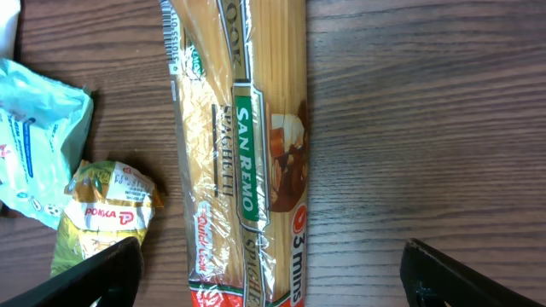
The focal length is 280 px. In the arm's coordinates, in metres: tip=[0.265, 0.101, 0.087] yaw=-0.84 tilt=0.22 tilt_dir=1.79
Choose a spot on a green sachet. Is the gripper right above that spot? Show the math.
Green sachet: pixel (101, 212)
Going straight down, the gripper lands at: (290, 184)
Error right in the picture ≈ -0.122 m
Error up in the picture ≈ -0.029 m
Picture right, in the arm's axes = (cos(yaw), sin(yaw)) = (cos(-0.84), sin(-0.84)) = (0.667, -0.745)
Picture up, in the arm's axes = (-sin(yaw), cos(yaw)) = (0.745, 0.667)
Move = error right * picture right + error up * picture up = -0.122 * (0.667, -0.745) + (-0.029) * (0.745, 0.667) = (-0.103, 0.072) m
New position = tip + move = (0.265, 0.101) + (-0.103, 0.072) = (0.162, 0.173) m
Length of the move = sqrt((-0.103)^2 + 0.072^2) = 0.126 m
Lined up (within 0.02 m)? 0.126 >= 0.02, so no
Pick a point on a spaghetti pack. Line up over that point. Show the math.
Spaghetti pack: pixel (243, 153)
Going straight down, the gripper lands at: (290, 184)
Error right in the picture ≈ -0.025 m
Error up in the picture ≈ 0.017 m
Picture right, in the arm's axes = (cos(yaw), sin(yaw)) = (cos(-0.84), sin(-0.84)) = (0.667, -0.745)
Picture up, in the arm's axes = (-sin(yaw), cos(yaw)) = (0.745, 0.667)
Move = error right * picture right + error up * picture up = -0.025 * (0.667, -0.745) + 0.017 * (0.745, 0.667) = (-0.004, 0.030) m
New position = tip + move = (0.265, 0.101) + (-0.004, 0.030) = (0.261, 0.131) m
Length of the move = sqrt((-0.004)^2 + 0.030^2) = 0.030 m
Lined up already (within 0.02 m)? 0.030 >= 0.02, so no
